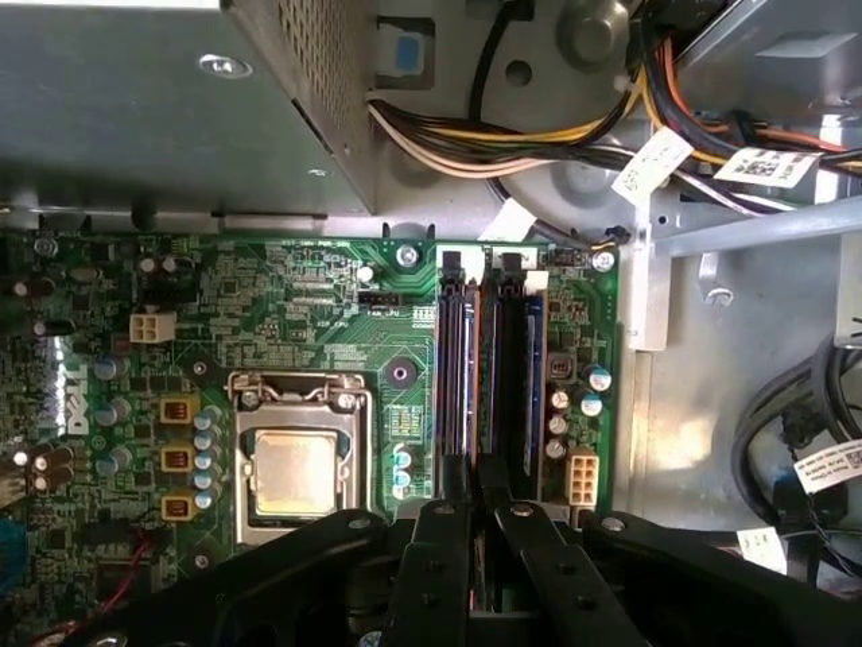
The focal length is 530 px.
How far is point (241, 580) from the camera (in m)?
0.089
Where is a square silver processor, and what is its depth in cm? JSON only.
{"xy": [294, 481], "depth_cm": 19.7}
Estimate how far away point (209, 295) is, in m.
0.196
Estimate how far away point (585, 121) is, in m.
0.202
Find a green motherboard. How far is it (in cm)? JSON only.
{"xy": [210, 391], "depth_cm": 19.8}
